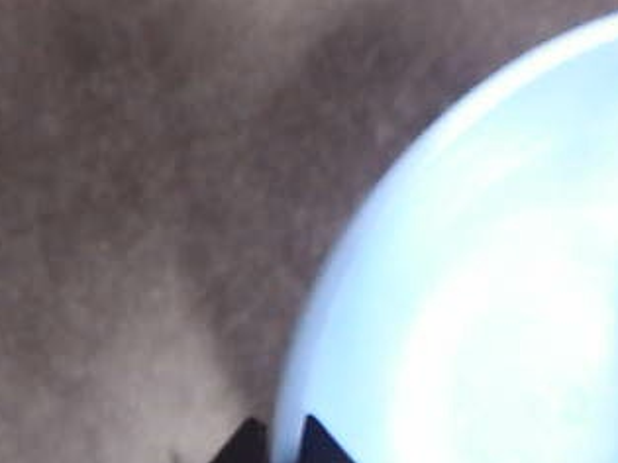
Input: The surface at <146, 381> — depth?
A. 17.0 centimetres B. 9.0 centimetres
Output: A. 17.0 centimetres
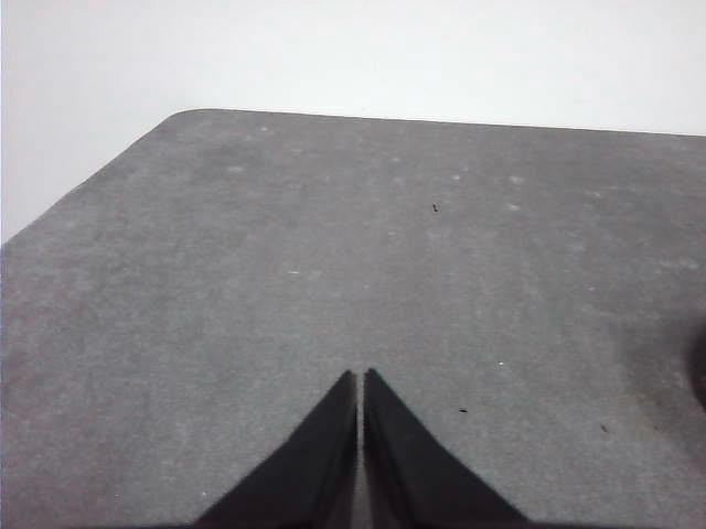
Input: The surface at <399, 43> — depth?
A. 63.8 centimetres B. 130.8 centimetres C. 31.1 centimetres D. 268.4 centimetres
Output: A. 63.8 centimetres
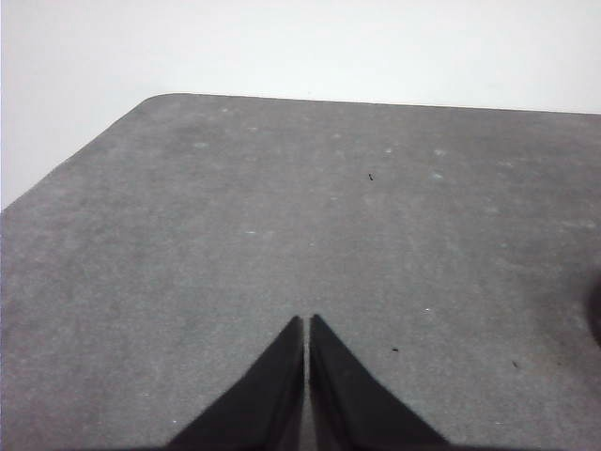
Input: The surface at <138, 58> — depth?
A. 31.6 centimetres B. 66.7 centimetres
Output: B. 66.7 centimetres
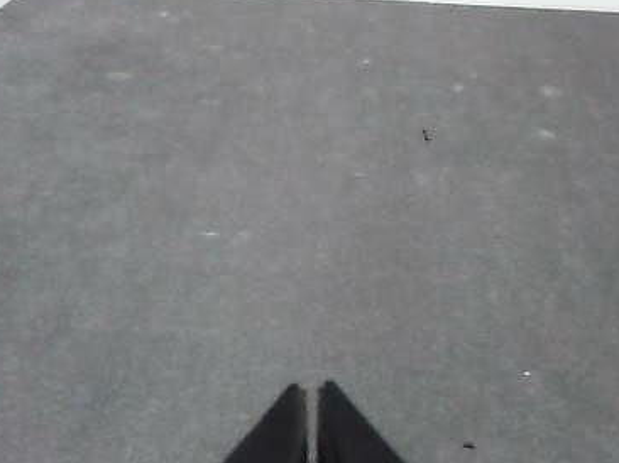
Input: The surface at <78, 403> — depth?
A. 28.0 centimetres B. 19.4 centimetres C. 58.2 centimetres D. 40.4 centimetres
Output: A. 28.0 centimetres
